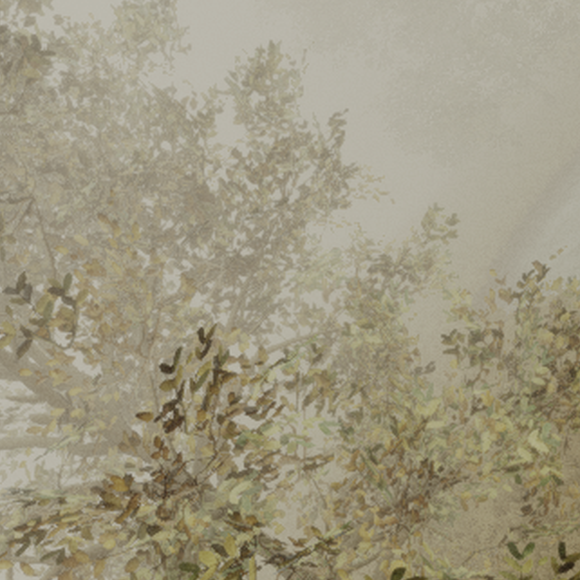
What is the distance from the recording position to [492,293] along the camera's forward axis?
7941 mm

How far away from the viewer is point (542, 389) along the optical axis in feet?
21.2

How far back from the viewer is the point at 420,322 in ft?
79.1

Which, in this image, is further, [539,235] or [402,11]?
[402,11]

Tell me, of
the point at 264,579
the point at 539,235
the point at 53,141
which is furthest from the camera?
the point at 539,235

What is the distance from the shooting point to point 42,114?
23.9 feet

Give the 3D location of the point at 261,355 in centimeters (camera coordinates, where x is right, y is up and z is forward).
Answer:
(-28, -64, 543)

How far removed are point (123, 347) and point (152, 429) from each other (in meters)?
3.43

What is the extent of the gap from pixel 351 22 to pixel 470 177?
11.9m

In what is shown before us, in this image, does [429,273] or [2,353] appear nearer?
[2,353]

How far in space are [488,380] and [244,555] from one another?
12772 mm

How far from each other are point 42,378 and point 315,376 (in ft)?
8.43

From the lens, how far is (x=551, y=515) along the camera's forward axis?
1019 centimetres

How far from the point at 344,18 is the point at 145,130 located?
26.3 metres

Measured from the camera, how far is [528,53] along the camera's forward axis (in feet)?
88.5

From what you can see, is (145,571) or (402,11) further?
(402,11)

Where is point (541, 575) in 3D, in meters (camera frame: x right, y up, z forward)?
(3.95, -4.54, 8.98)

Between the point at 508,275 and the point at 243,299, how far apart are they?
1448 centimetres

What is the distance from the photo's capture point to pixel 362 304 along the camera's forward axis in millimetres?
7068

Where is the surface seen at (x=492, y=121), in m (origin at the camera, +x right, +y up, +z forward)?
(9.58, 7.88, 28.53)

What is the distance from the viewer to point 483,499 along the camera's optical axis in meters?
5.16

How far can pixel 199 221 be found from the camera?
8.10 metres

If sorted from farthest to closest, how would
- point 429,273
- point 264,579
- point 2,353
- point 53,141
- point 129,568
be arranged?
point 264,579 > point 429,273 > point 53,141 > point 2,353 > point 129,568
